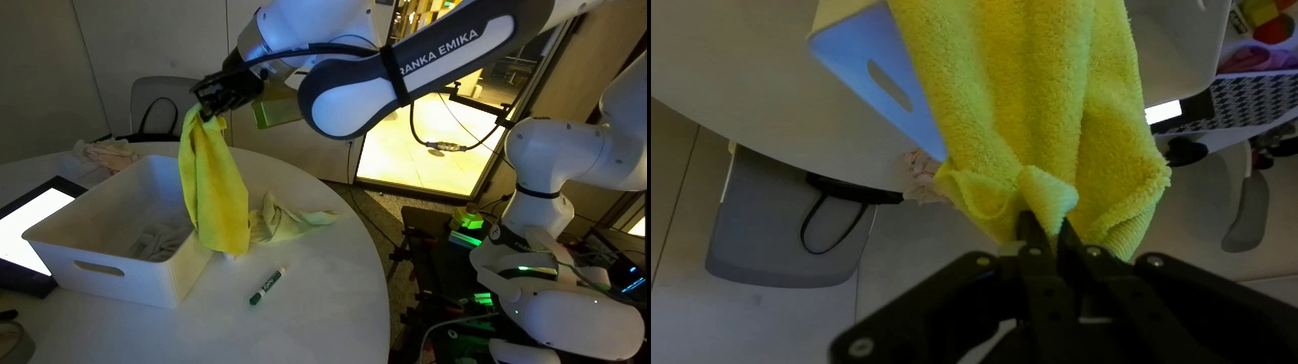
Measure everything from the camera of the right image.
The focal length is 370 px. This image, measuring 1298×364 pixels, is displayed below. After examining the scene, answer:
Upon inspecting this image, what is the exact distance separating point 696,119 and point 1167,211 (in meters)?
1.835

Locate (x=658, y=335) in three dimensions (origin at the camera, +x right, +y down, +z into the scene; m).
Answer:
(-1.091, 0.517, 1.275)

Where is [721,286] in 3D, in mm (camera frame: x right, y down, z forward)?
(-1020, 408, 1483)

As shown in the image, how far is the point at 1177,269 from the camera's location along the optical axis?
0.115m

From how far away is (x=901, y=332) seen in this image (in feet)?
0.292

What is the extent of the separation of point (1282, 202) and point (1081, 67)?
6.219ft

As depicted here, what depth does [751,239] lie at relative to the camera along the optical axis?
0.998m

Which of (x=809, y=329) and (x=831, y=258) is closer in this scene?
(x=831, y=258)

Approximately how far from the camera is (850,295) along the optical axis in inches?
81.58

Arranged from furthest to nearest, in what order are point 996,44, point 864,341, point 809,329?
point 809,329, point 996,44, point 864,341

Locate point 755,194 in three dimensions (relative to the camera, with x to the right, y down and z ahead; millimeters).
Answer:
(-586, 29, 985)

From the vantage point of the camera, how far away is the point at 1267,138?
130.6cm

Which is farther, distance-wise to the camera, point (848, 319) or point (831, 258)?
point (848, 319)

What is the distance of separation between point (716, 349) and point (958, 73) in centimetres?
173.0

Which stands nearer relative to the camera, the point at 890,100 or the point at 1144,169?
the point at 1144,169

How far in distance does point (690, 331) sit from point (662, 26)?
1.292 metres

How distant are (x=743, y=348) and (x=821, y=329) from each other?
1.288ft

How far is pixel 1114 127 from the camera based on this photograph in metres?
0.183

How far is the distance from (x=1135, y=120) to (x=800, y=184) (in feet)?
3.533

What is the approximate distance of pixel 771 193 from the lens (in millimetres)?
1021

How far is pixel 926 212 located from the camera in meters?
2.266

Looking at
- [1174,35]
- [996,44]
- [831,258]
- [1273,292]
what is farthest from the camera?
[1273,292]

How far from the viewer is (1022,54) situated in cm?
19.5
